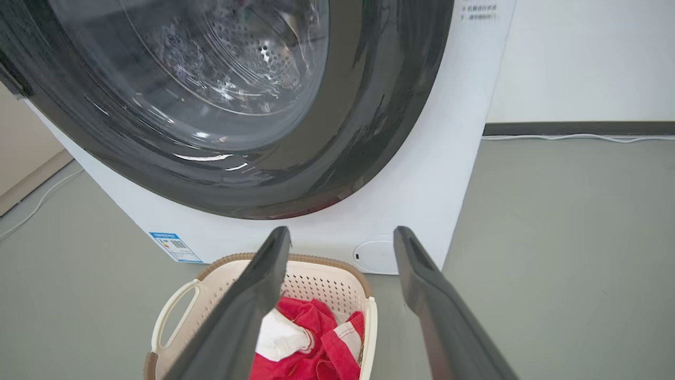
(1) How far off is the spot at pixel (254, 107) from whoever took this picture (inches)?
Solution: I'd estimate 12.2 inches.
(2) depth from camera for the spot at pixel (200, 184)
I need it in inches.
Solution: Somewhere near 13.7 inches.
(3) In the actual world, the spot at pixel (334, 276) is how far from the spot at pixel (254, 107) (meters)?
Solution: About 0.259 meters.
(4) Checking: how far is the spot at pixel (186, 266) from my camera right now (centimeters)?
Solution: Estimated at 57.9 centimeters.
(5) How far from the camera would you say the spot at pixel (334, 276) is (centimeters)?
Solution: Maybe 38.8 centimeters.
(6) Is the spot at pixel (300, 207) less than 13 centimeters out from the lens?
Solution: no
